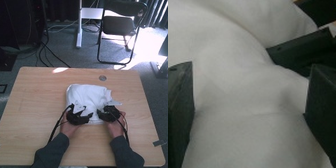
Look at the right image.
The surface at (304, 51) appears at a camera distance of 142 millimeters.
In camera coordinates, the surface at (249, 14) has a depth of 155 millimeters.
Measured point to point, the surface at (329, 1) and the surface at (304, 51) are 54 millimeters apart.
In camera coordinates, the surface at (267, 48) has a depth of 157 millimeters.
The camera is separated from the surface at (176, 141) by 74 millimeters.
